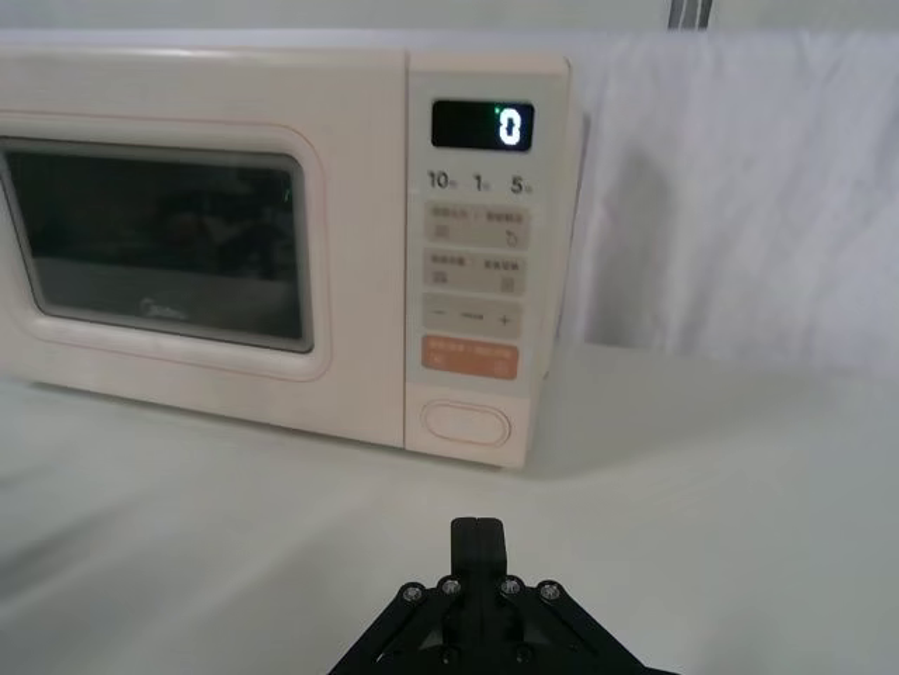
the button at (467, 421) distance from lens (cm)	34
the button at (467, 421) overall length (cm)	6
